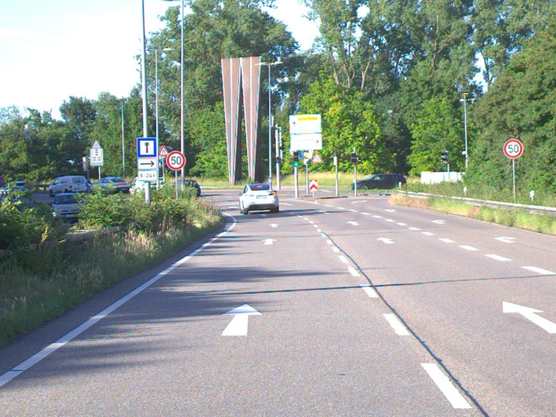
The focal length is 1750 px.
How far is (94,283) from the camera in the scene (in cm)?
2459

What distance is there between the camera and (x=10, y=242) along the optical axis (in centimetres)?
2306

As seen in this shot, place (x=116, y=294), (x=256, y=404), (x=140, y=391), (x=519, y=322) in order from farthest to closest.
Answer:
(x=116, y=294)
(x=519, y=322)
(x=140, y=391)
(x=256, y=404)

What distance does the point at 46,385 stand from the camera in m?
13.7

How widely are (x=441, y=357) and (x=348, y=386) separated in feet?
8.42

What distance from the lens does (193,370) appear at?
48.4 ft

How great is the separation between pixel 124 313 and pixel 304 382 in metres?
8.08

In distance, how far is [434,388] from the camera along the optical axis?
13.6m

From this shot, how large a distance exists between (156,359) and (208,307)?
22.0ft

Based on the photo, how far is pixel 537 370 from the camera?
14.8 metres

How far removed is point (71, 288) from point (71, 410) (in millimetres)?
10103

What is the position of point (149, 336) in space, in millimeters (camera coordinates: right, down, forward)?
(-1345, 1335, 18362)

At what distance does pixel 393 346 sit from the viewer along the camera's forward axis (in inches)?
673

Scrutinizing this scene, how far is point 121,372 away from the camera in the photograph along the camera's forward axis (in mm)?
14766

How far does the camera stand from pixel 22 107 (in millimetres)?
22507

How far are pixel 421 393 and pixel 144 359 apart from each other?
340 centimetres

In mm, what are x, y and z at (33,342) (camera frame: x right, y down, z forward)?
(-2467, 1345, 17673)

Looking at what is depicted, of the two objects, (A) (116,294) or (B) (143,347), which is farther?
(A) (116,294)

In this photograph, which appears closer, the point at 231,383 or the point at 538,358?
the point at 231,383

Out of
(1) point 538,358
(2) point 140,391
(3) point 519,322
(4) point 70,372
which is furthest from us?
(3) point 519,322

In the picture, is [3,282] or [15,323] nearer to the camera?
[15,323]

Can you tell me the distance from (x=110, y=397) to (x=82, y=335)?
212 inches

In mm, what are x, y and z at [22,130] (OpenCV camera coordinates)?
(-3266, -983, 22400)
